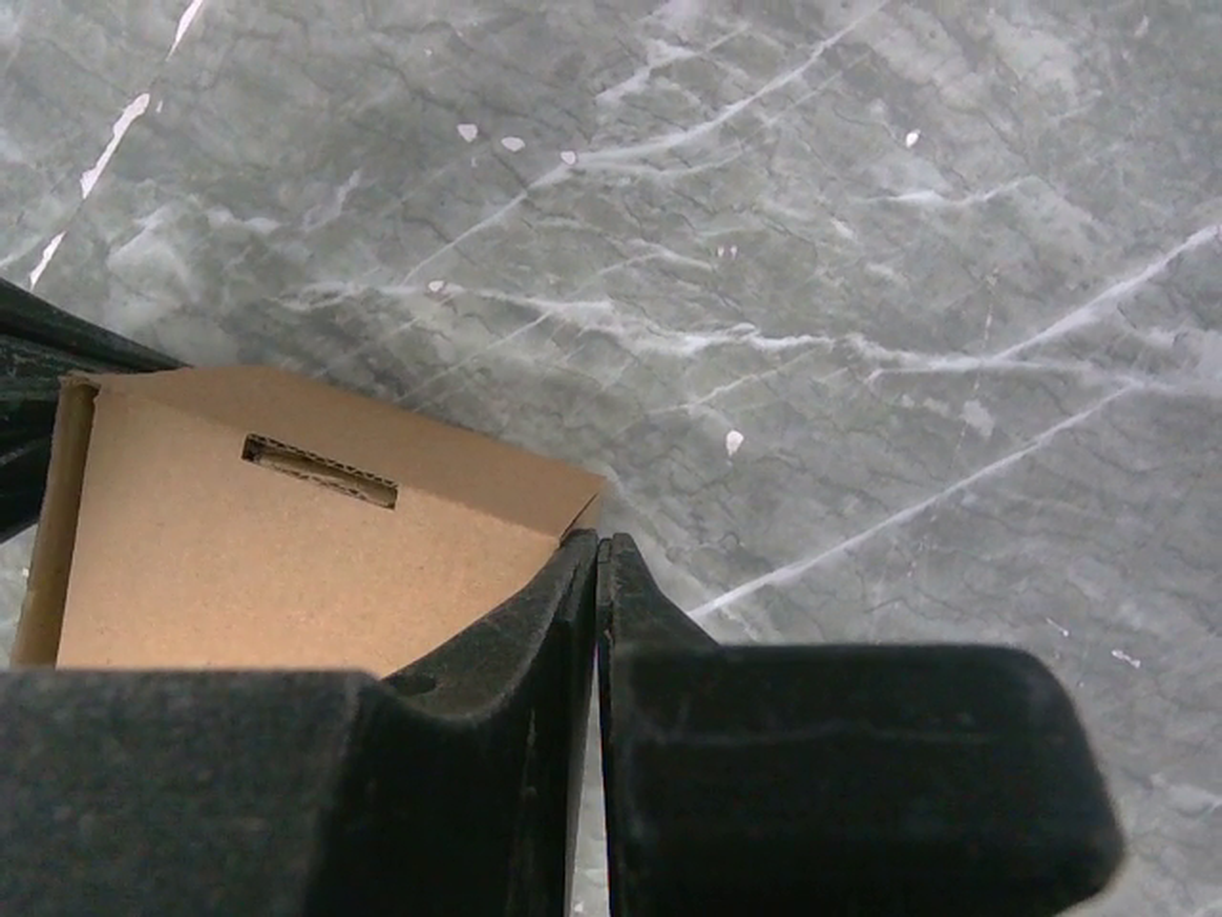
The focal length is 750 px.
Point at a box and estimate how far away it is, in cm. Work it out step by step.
Position in the image: (249, 516)
Opposite edges: (42, 514), (573, 528)
Span in pixels = sqrt((573 - 42)^2 + (528 - 514)^2) = 531 px
True span: about 10.0 cm
Depth = focal length * true span / span in pixels = 750 * 10.0 / 531 = 14.1 cm
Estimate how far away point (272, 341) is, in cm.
18.5
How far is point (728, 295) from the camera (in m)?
0.169
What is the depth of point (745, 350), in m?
0.171
